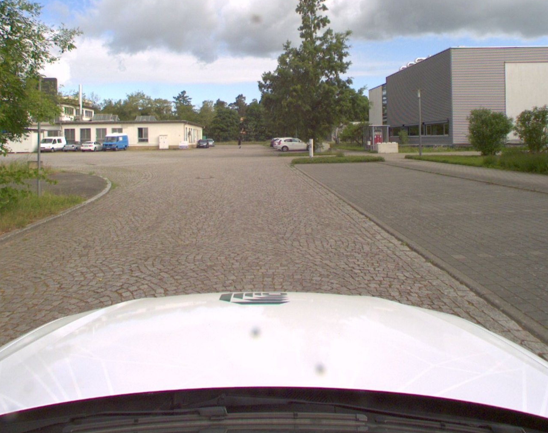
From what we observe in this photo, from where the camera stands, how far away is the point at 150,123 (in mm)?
59348

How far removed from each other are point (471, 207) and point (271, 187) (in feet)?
19.1

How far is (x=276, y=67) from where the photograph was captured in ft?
101

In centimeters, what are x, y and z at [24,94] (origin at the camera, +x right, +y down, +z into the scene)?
(-413, -196, 637)

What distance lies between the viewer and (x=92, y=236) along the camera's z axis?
264 inches

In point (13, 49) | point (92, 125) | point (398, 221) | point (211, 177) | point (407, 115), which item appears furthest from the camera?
point (92, 125)

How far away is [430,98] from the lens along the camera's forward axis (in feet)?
128

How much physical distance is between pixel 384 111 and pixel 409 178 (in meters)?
41.7

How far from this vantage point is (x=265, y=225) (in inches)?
294

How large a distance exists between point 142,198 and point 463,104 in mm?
32099

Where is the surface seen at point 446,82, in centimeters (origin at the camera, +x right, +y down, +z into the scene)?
(1504, -1158, 3560)

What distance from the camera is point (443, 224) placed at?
284 inches

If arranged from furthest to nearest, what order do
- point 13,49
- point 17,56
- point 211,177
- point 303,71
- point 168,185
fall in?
point 303,71 > point 211,177 > point 168,185 > point 17,56 > point 13,49

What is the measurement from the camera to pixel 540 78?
114 feet

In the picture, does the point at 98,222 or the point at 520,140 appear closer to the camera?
the point at 98,222

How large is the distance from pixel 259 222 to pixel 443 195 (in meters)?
5.06

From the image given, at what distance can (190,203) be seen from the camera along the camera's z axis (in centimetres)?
990

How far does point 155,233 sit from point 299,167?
14.4 m

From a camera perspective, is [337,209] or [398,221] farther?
[337,209]

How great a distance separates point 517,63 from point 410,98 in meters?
10.9

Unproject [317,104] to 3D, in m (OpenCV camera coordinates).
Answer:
(3.50, -8.76, 32.12)

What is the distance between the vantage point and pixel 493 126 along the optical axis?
2312 centimetres

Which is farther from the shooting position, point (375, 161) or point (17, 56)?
point (375, 161)
